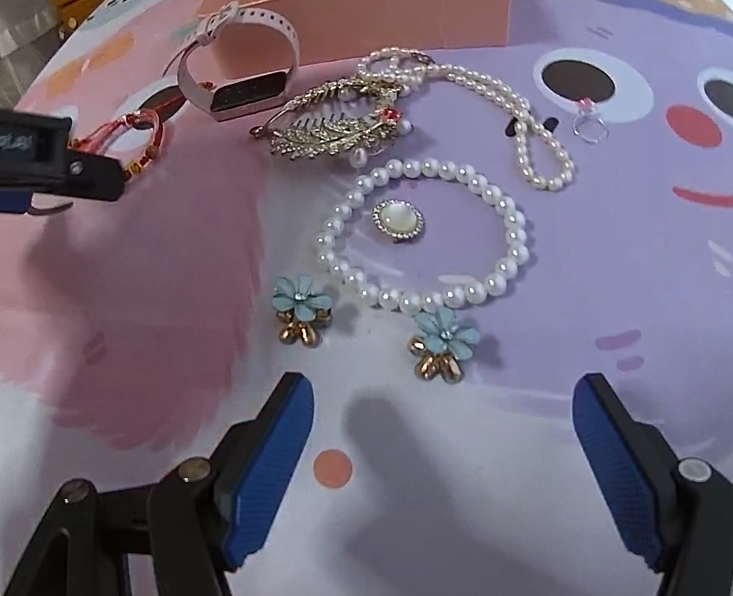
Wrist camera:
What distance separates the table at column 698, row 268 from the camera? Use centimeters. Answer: 13.9
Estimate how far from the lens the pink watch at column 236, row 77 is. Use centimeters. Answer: 23.9
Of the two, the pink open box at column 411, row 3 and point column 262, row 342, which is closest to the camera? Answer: point column 262, row 342
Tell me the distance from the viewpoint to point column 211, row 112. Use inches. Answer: 8.6
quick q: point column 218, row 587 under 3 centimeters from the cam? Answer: no
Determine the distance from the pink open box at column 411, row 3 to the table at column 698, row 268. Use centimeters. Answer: 18.9
